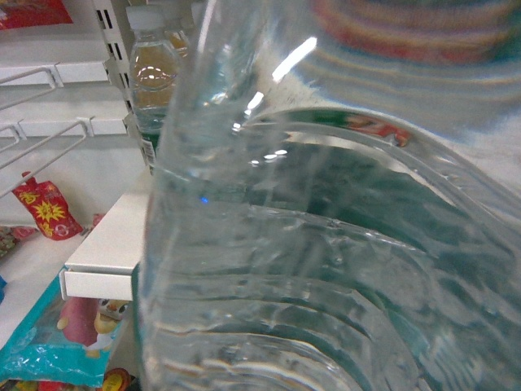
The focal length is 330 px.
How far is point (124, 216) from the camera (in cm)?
41.4
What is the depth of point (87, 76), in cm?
54.5
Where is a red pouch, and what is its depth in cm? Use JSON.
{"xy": [42, 199], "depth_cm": 69.6}
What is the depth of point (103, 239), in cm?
38.0
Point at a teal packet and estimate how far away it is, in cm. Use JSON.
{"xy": [62, 342], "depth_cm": 49.2}
